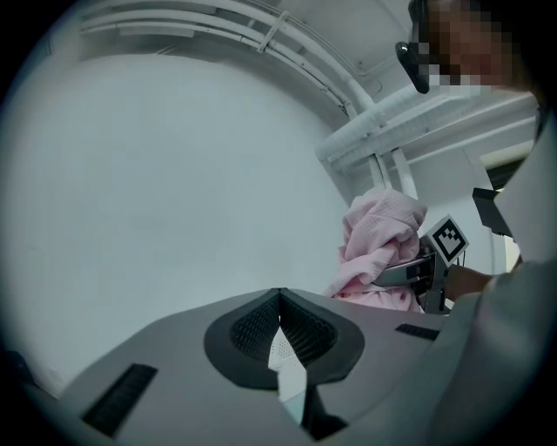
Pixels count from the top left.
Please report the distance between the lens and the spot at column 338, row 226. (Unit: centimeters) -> Approximately 87.7 centimeters
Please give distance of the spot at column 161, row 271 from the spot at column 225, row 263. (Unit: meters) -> Approximately 0.229 meters
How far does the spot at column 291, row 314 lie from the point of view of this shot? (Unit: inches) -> Approximately 3.3 inches
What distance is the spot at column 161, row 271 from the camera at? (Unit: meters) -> Approximately 0.337 meters
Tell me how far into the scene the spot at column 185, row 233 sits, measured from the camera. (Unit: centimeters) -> Approximately 40.2 centimeters
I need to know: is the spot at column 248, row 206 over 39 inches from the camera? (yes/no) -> No
